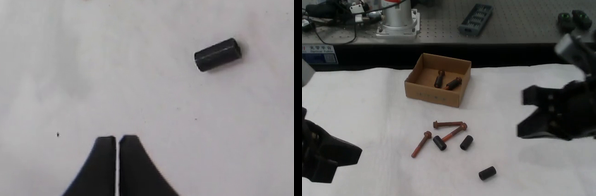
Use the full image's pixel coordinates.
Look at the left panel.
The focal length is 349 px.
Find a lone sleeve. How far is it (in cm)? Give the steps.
Pixel: (217, 55)
Opposite edges: (196, 63), (239, 46)
Span in pixels = √((239 - 196)² + (63 - 46)²) = 46 px
True span ≈ 3.6 cm
Depth = focal length · true span / span in pixels = 349 · 3.6 / 46 = 27.3 cm
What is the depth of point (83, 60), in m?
0.372
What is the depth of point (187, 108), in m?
0.305
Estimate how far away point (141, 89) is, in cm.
33.2
